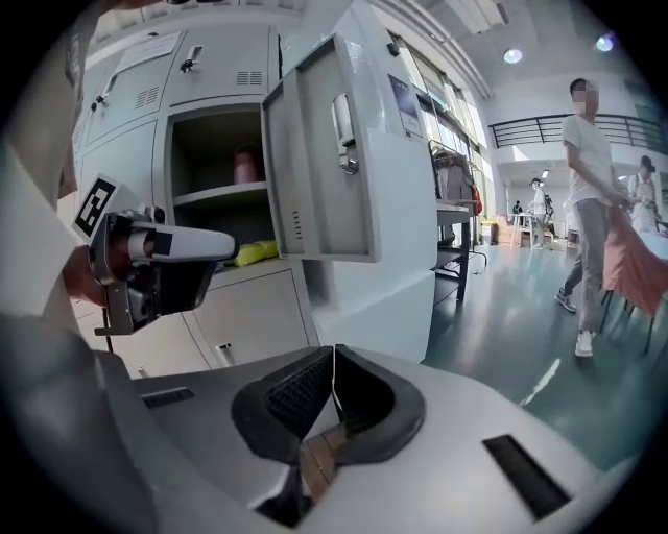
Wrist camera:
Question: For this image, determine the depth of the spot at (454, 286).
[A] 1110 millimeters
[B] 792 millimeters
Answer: [A] 1110 millimeters

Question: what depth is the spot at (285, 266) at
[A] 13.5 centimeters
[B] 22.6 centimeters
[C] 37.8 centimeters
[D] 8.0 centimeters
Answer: [C] 37.8 centimeters

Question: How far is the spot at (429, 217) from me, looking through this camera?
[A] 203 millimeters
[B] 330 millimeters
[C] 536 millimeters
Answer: [C] 536 millimeters

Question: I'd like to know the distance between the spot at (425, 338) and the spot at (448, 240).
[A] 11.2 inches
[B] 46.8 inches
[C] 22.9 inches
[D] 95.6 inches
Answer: [B] 46.8 inches

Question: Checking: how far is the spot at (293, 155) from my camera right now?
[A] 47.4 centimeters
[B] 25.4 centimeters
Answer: [B] 25.4 centimeters

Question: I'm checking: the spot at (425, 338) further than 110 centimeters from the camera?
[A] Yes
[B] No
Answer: [B] No

